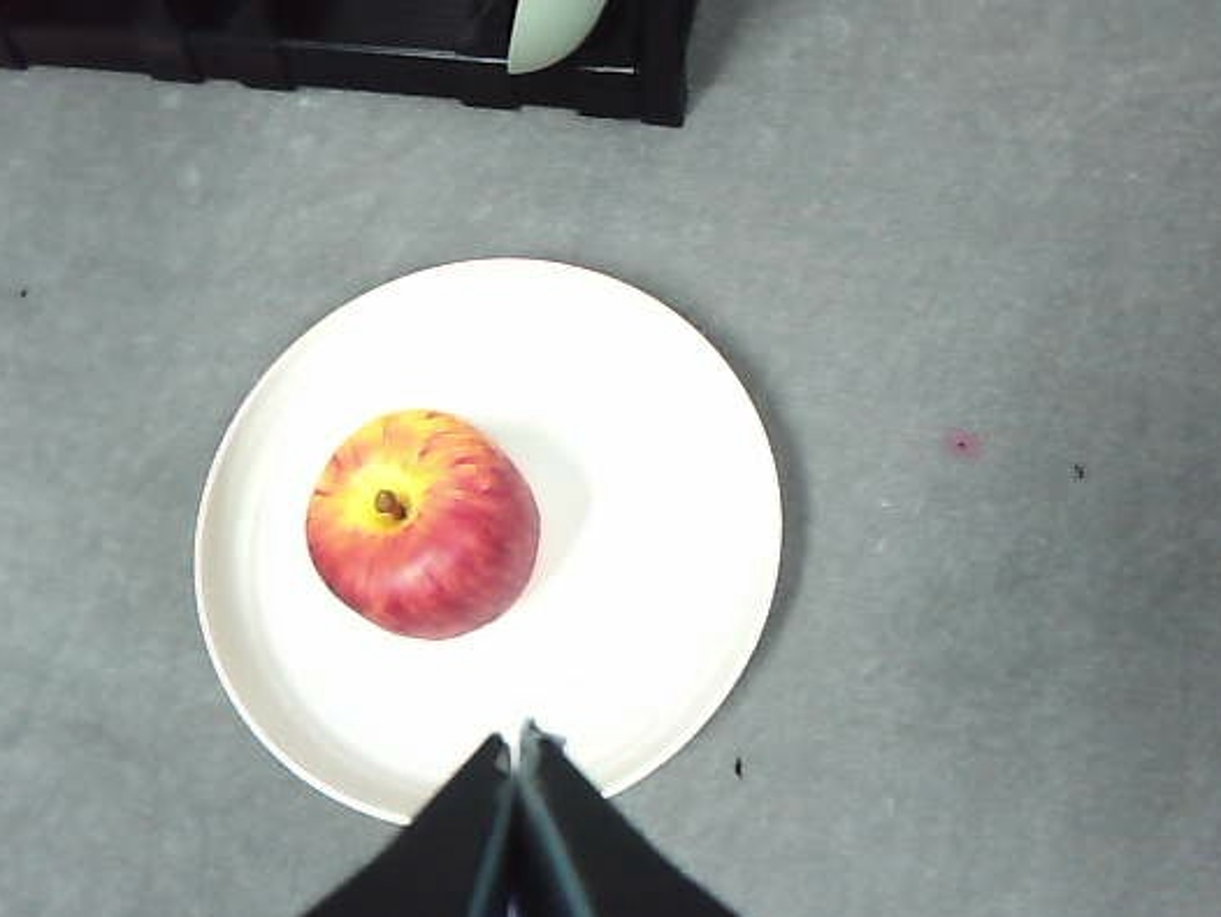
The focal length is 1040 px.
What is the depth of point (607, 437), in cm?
38.2
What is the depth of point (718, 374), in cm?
35.6
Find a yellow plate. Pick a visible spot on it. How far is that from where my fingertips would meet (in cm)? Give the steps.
Where the fingertips would meet: pixel (528, 755), depth ≈ 13.4 cm
Yellow plate: pixel (651, 488), depth ≈ 37.2 cm
Forward = object depth − fingertip depth = 37.2 − 13.4 = 23.8 cm
Right of the fingertips ≈ 4.3 cm
Down from the fingertips ≈ -4.9 cm
Distance = √(forward² + right² + down²) = √(23.8² + 4.3² + (-4.9)²) = 24.7 cm
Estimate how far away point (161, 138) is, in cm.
45.7
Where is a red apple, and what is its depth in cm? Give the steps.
Pixel: (423, 523)
Edge pixels: (341, 445), (505, 609)
Size in the image = √((505 − 341)² + (609 − 445)²) = 232 px
Physical size ≈ 7.3 cm
Depth = focal length × physical size ÷ size in the image = 1040 × 7.3 ÷ 232 = 32.7 cm
